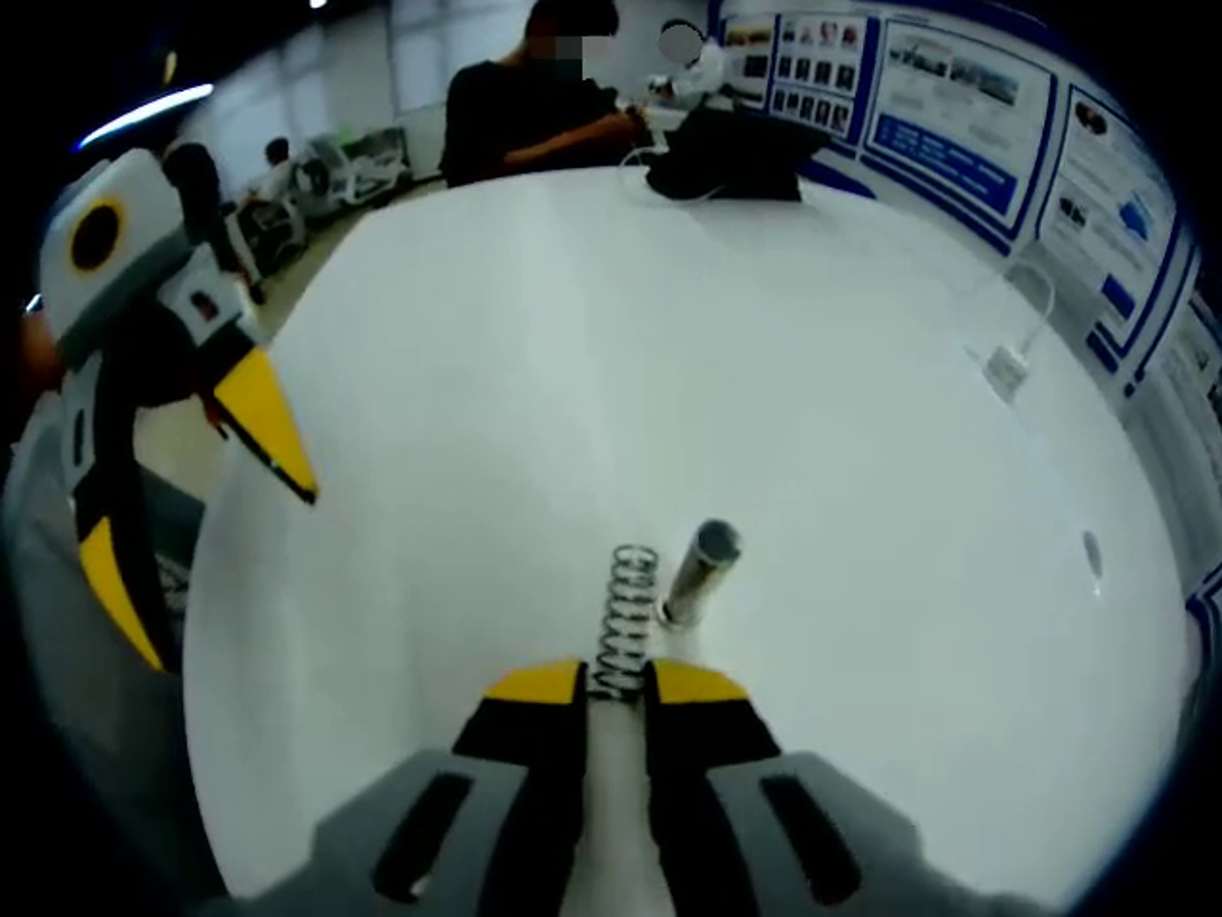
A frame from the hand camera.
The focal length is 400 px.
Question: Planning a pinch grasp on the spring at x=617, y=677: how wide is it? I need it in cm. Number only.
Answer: 1.5

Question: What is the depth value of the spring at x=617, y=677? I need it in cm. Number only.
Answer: 11.7

